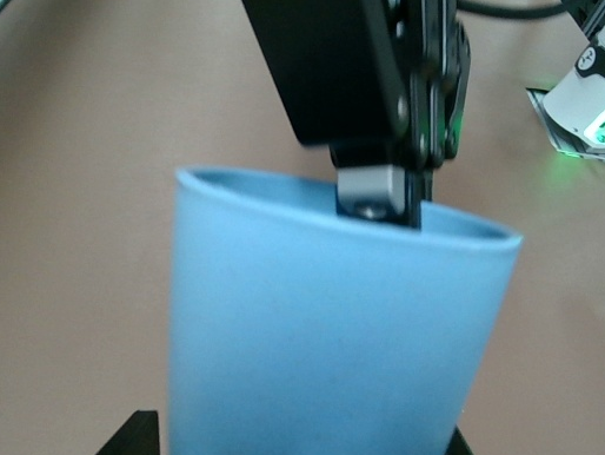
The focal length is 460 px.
So how far away from us is the surface at [301, 77] in this picture, in cm?
15.6 cm
Let me know the depth of the surface at [591, 80]. Report lengths in cm.
86.8 cm
The surface at [574, 271] — depth, in cm?
61.9 cm
What's the range from the camera to the surface at [276, 375], in cm?
10.6 cm
The surface at [591, 80] is how far from the surface at [301, 77], in cm?
93.7 cm
In this picture, how far from the camera is the surface at [58, 20], in cm?
76.6 cm
Depth of the surface at [135, 19] from the viewer, in cm?
81.2 cm
